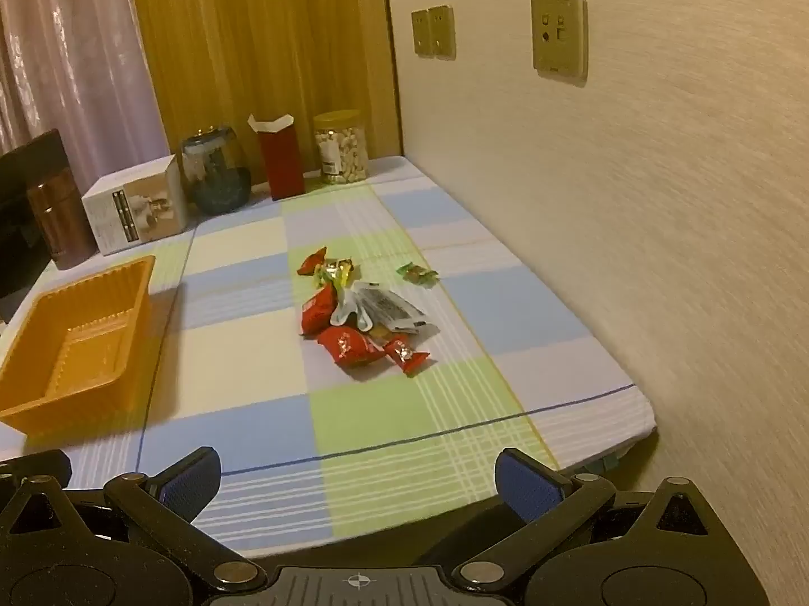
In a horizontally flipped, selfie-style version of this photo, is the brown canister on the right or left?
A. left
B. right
B. right
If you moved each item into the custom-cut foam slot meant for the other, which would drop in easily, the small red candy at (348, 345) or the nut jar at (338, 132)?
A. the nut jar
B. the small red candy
B. the small red candy
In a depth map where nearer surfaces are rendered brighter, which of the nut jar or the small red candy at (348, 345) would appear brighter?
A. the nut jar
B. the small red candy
B. the small red candy
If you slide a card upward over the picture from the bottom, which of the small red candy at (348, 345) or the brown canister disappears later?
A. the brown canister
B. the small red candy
A. the brown canister
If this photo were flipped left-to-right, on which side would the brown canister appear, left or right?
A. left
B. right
B. right
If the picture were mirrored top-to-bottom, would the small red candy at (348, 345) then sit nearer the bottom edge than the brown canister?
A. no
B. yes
A. no
